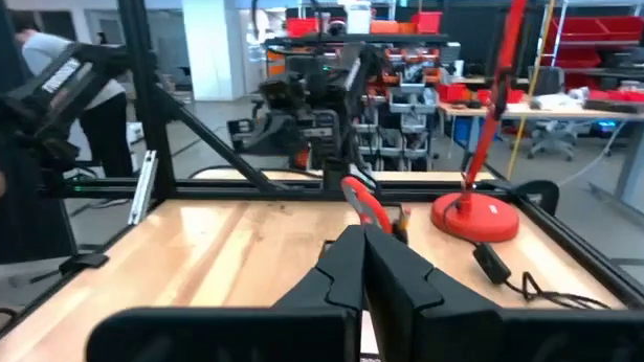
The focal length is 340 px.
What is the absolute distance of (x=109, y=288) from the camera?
1.489 ft

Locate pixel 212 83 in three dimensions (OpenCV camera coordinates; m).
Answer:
(-1.699, -1.516, 5.265)

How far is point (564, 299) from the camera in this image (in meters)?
0.41

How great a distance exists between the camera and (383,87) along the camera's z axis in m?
2.09

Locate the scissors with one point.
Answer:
[364, 204]

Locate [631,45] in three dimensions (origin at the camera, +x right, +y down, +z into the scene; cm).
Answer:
(318.0, -139.1, 338.0)

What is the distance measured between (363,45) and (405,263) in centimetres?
72.1

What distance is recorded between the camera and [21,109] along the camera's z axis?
0.63 meters

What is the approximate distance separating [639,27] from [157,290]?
4.78m

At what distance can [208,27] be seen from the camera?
4.99 metres

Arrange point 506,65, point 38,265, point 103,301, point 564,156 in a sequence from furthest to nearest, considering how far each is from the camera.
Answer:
point 564,156 → point 38,265 → point 103,301 → point 506,65

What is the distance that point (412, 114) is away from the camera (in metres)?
2.09

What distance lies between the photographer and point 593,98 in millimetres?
2185

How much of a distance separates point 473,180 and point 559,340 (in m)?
0.56

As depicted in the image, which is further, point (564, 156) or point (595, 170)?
point (564, 156)

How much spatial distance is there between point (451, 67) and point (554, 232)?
342.8 centimetres

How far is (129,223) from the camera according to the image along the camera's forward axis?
2.029ft

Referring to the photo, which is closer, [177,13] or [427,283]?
[427,283]
